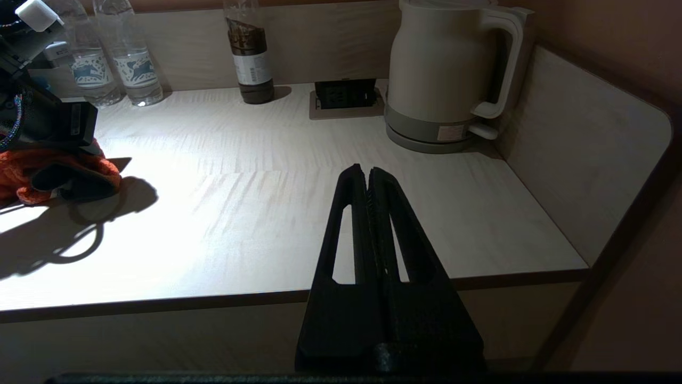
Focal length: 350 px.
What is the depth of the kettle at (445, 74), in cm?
44.8
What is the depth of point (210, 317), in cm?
33.4
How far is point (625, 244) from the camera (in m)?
0.31
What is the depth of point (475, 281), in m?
0.34
